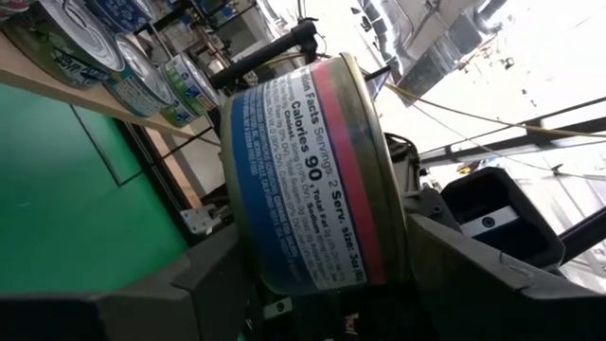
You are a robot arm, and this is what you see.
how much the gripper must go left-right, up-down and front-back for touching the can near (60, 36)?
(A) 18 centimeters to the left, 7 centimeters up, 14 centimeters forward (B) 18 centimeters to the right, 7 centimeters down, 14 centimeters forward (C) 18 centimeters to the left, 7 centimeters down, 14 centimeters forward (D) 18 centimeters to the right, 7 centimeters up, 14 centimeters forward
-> A
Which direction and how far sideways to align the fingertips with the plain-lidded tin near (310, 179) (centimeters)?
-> 1 centimeter to the left.
